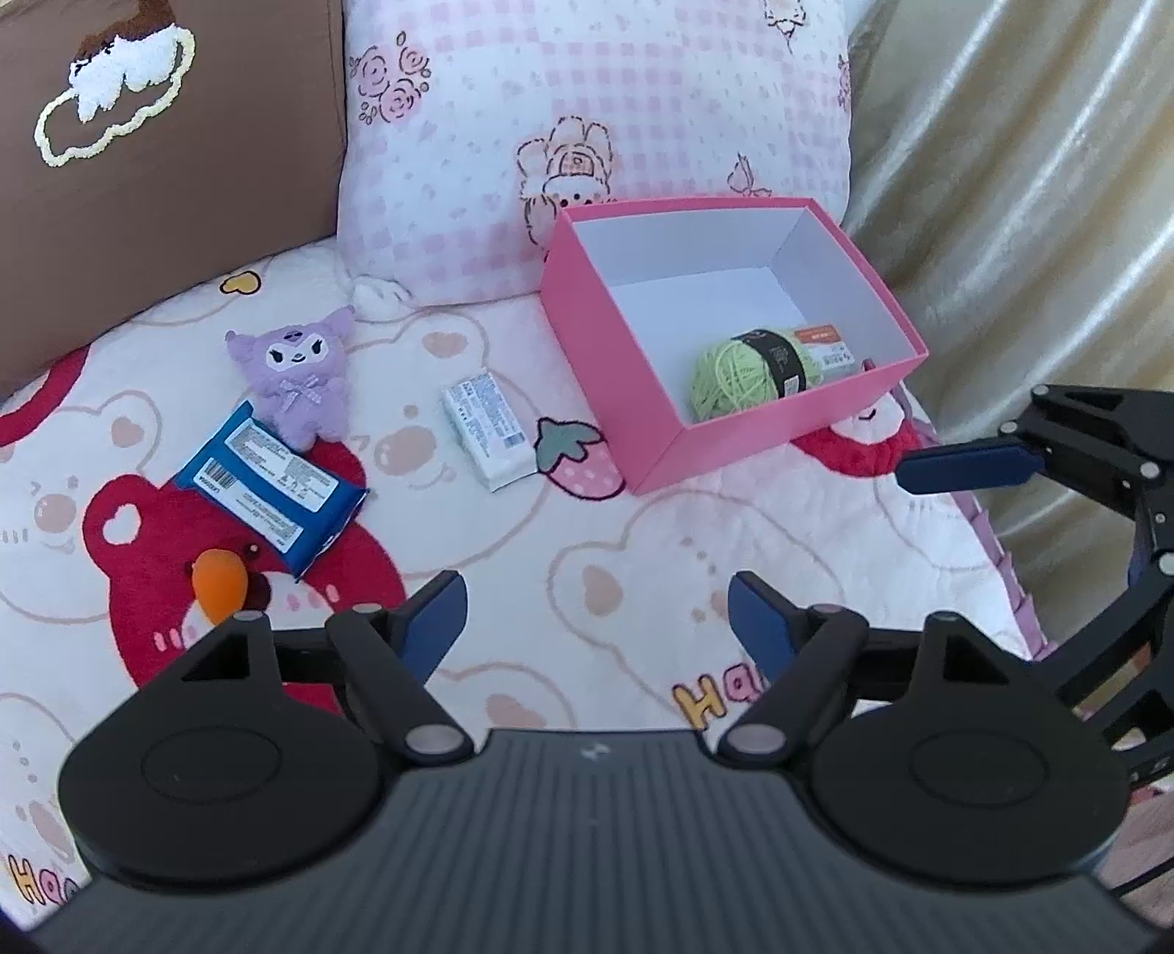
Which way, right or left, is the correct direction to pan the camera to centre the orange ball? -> left
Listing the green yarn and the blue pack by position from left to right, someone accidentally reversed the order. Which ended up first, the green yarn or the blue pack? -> the green yarn
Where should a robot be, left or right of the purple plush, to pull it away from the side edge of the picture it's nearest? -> right
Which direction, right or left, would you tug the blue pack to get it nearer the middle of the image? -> right
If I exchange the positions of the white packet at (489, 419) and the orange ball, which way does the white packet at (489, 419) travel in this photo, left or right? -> left
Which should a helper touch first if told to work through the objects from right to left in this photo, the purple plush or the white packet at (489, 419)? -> the white packet
